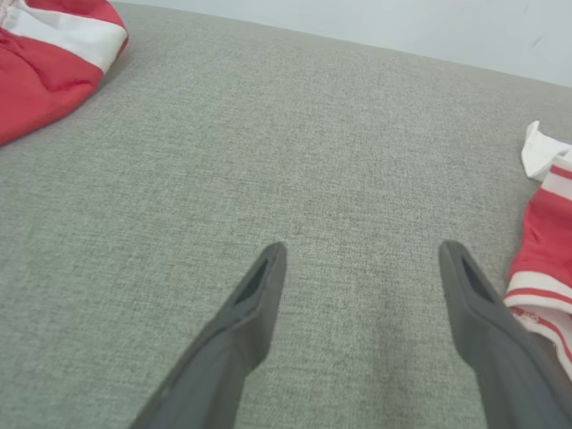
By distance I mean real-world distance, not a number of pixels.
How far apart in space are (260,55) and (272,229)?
19.0 centimetres

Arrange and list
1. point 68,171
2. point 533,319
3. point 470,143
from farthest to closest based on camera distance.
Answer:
point 470,143, point 68,171, point 533,319

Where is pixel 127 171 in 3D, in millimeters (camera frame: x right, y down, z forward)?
(-76, -20, 202)

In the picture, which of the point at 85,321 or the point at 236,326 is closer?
the point at 236,326

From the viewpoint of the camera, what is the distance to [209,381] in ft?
0.23

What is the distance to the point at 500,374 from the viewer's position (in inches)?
2.40

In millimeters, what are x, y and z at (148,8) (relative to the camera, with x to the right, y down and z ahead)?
(-128, -198, 401)

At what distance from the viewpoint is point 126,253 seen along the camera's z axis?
16.7cm

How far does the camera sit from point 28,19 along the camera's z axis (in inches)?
9.50

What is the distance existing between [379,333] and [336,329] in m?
0.02

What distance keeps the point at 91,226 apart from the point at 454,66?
1.070 ft

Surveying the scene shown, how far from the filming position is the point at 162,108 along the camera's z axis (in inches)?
9.56

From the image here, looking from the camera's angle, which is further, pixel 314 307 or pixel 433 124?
pixel 433 124

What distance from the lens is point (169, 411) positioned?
0.07 m

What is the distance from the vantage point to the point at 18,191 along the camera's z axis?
0.19 meters

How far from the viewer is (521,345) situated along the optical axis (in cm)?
6.3

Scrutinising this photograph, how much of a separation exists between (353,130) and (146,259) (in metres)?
0.14

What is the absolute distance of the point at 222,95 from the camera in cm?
25.7

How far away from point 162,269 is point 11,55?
0.527ft

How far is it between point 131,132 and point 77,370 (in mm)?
132

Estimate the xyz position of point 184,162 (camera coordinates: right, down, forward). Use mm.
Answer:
(-50, -26, 207)

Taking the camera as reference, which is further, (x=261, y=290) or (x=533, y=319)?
(x=533, y=319)

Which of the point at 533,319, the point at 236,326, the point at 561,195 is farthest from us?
the point at 561,195
